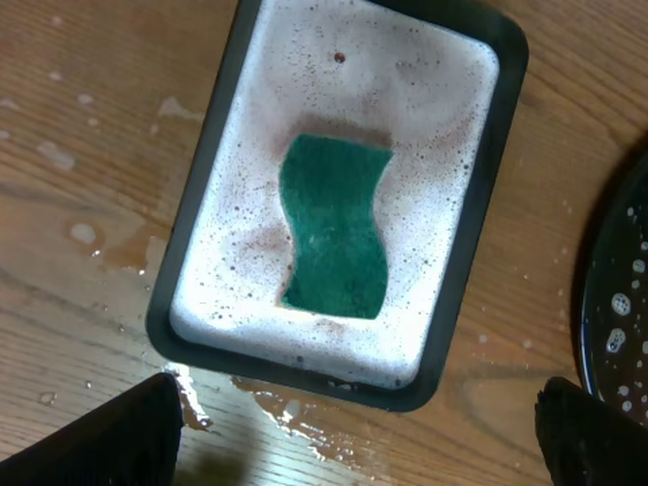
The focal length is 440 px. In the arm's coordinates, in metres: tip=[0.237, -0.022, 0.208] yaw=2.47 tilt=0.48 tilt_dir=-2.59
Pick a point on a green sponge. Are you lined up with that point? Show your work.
Green sponge: at (334, 168)
Spot straight below the gripper: (306, 294)
Gap right in the image: about 0.016 m
Gap up in the image: about 0.081 m
Image right, in the arm's axes = (cos(yaw), sin(yaw)) = (cos(2.47), sin(2.47)) = (-0.783, 0.622)
Image up, in the arm's axes = (-sin(yaw), cos(yaw)) = (-0.622, -0.783)
Move = gap right * image right + gap up * image up = 0.016 * (-0.783, 0.622) + 0.081 * (-0.622, -0.783) = (-0.063, -0.053) m
New position = tip + move = (0.237, -0.022) + (-0.063, -0.053) = (0.174, -0.075) m
Length of the move = sqrt((-0.063)^2 + (-0.053)^2) = 0.082 m
Lined up (within 0.02 m)? 0.082 >= 0.02, so no
